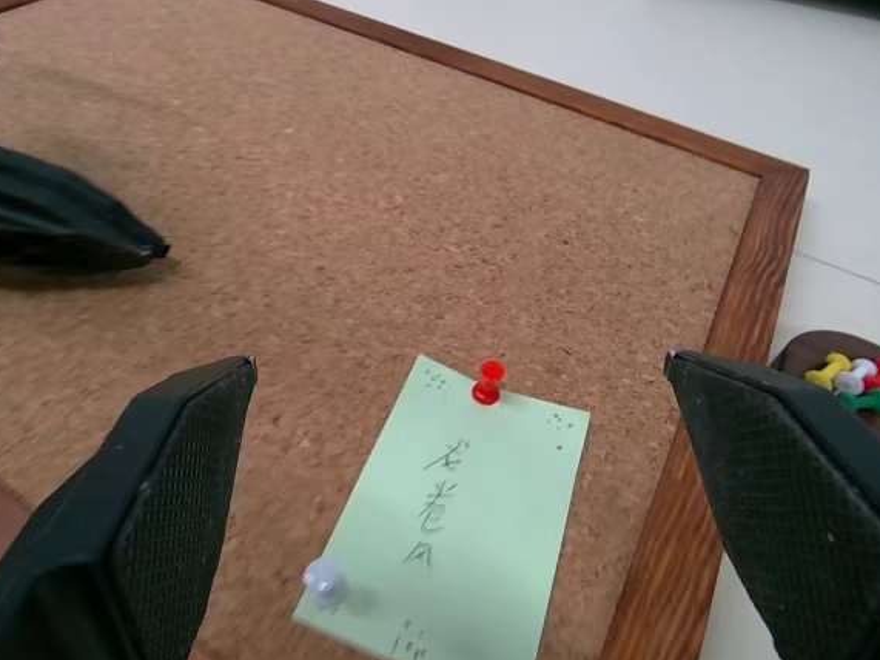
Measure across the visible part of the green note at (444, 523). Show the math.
Real span: about 5.0 cm
Edge pixels: (352, 492), (556, 562)
Apparent span = sqrt((556 - 352)^2 + (562 - 492)^2) = 216 px
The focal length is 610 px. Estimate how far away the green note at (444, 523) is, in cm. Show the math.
Depth = focal length * real span / apparent span = 610 * 5.0 / 216 = 14.1 cm
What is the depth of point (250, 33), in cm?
31.0
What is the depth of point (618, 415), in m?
0.168
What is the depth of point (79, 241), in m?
0.169
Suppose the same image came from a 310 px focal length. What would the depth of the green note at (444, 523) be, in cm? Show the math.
Depth = focal length * real span / apparent span = 310 * 5.0 / 216 = 7.2 cm
